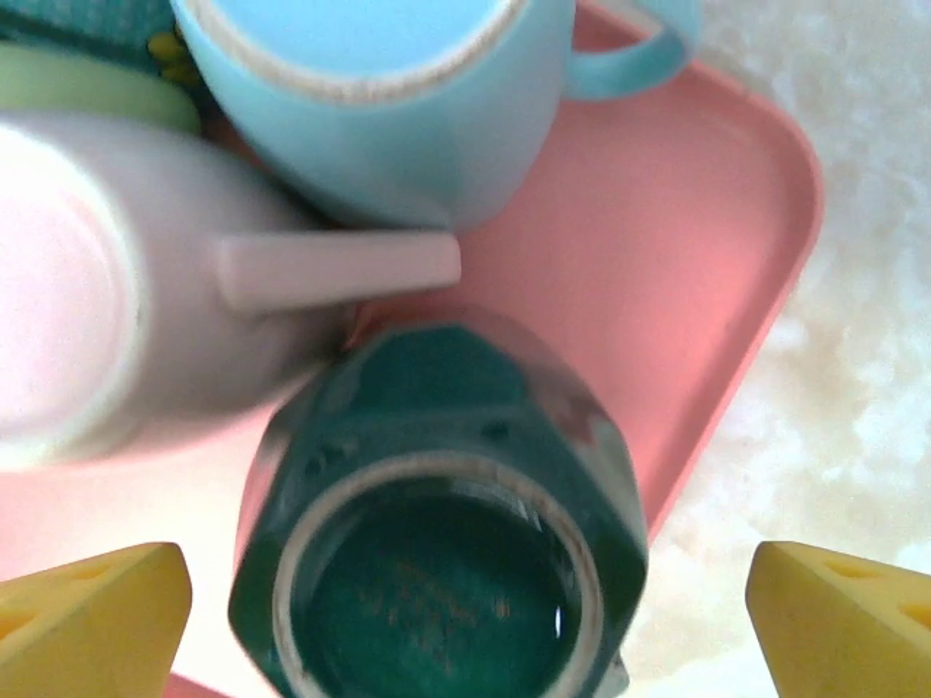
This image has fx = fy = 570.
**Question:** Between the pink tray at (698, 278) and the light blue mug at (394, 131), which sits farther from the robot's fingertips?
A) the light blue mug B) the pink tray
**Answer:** B)

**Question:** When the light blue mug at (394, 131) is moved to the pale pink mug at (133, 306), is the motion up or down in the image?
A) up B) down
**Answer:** B)

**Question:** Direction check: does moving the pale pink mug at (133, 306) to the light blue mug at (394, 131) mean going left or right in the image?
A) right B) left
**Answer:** A)

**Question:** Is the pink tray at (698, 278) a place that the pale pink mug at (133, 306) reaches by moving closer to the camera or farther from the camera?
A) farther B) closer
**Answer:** A)

